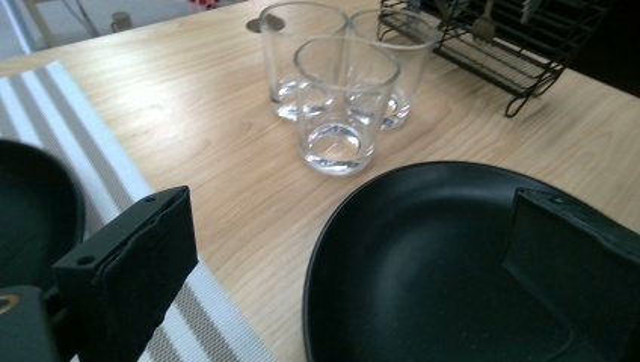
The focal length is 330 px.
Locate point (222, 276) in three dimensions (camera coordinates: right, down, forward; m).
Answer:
(-0.061, 0.061, 0.206)

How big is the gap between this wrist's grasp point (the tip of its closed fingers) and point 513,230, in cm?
5.1

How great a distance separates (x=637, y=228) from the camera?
0.830ft

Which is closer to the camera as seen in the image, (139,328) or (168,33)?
(139,328)

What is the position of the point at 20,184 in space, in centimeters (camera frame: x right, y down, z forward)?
(-20.6, 0.3, 22.4)

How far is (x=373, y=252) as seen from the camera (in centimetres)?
20.6

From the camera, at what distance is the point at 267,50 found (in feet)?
0.880

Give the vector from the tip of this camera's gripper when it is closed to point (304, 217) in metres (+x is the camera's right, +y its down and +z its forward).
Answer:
(-0.021, 0.020, 0.126)

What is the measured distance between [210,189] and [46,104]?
197 millimetres

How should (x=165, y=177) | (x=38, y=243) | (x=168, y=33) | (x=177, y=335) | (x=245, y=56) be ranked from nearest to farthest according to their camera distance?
(x=177, y=335) < (x=38, y=243) < (x=165, y=177) < (x=245, y=56) < (x=168, y=33)

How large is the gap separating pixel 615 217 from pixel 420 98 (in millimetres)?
196

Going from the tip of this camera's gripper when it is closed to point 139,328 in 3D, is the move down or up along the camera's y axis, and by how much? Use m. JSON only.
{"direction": "down", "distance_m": 0.022}

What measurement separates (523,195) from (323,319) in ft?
0.384

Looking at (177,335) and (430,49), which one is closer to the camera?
(177,335)

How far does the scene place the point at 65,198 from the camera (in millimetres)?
211

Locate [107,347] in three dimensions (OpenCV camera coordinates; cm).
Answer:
(-3.7, 2.9, 5.7)

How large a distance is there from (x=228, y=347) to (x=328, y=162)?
0.144m

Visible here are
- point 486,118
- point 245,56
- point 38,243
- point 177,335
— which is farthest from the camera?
point 245,56

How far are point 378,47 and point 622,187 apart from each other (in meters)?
0.246

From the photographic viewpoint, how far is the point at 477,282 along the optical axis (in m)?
0.206

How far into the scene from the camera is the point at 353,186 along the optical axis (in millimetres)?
263

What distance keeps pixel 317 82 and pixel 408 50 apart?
8.7 centimetres

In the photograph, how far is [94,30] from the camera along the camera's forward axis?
1.308 metres

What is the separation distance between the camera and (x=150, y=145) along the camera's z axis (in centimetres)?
27.8

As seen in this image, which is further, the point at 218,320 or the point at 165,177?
the point at 165,177

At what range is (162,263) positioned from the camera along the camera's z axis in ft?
0.231

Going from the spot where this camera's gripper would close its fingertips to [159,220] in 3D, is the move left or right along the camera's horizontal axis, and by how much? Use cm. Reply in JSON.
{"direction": "left", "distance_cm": 4.3}
